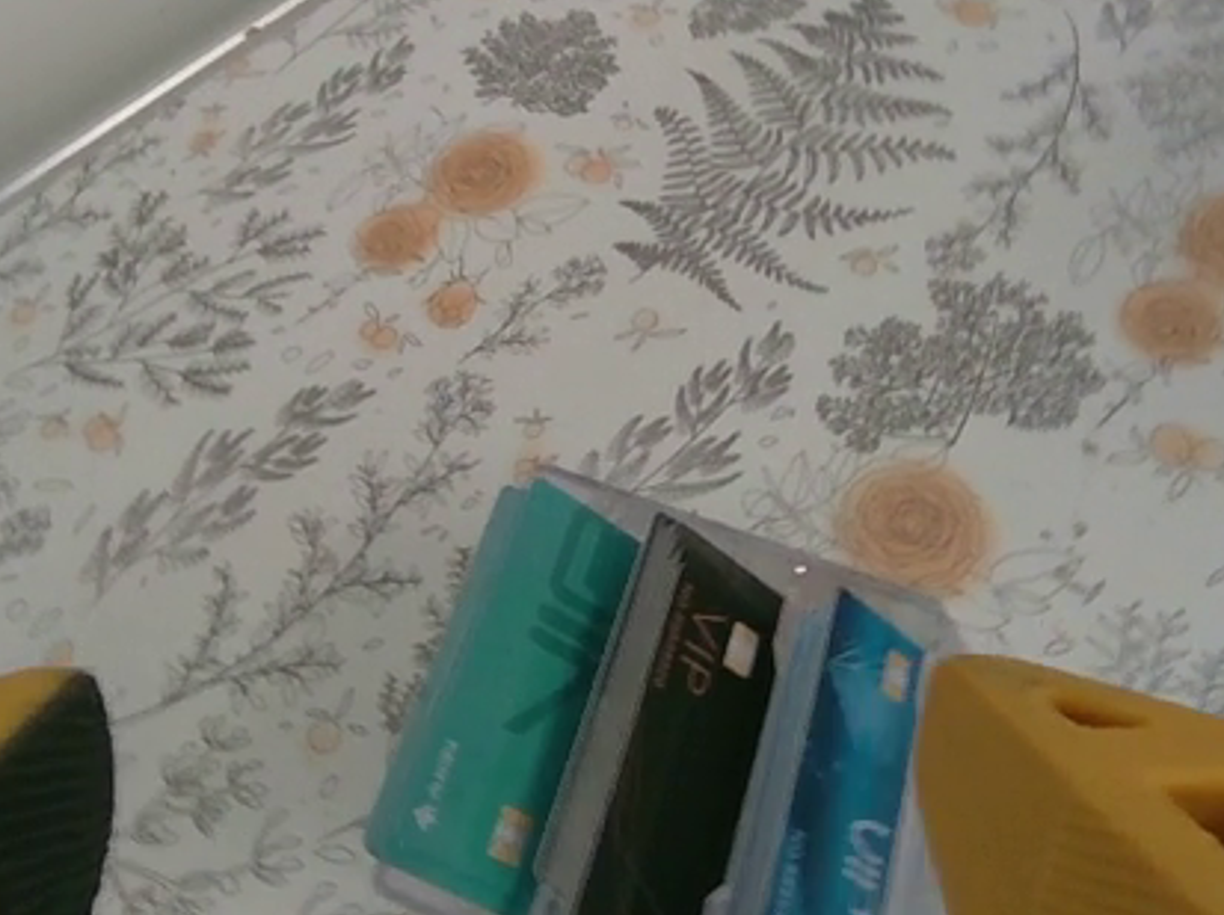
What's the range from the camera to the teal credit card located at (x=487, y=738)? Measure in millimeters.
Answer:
Around 253 millimeters.
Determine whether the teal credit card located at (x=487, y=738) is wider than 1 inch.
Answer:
yes
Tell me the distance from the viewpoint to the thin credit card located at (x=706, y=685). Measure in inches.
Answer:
Roughly 10.5 inches.
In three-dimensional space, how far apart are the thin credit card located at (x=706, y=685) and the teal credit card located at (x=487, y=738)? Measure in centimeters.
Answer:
Estimated: 5.2 centimeters.
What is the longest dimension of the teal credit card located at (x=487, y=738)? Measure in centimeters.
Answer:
I make the teal credit card located at (x=487, y=738) about 8.9 centimeters.
